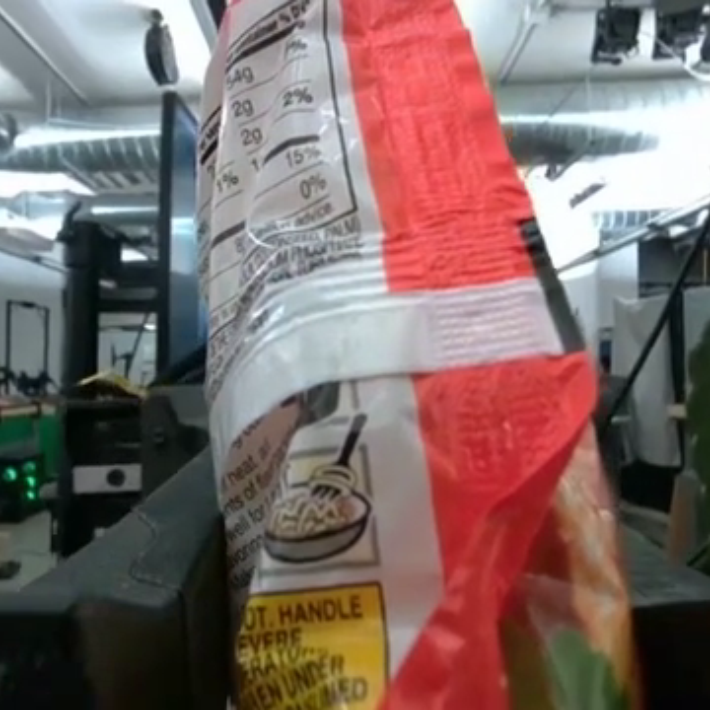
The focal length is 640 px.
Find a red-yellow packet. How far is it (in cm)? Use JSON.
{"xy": [426, 584], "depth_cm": 6.1}
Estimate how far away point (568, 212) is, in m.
5.599
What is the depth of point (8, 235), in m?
5.402
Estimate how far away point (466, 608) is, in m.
0.060
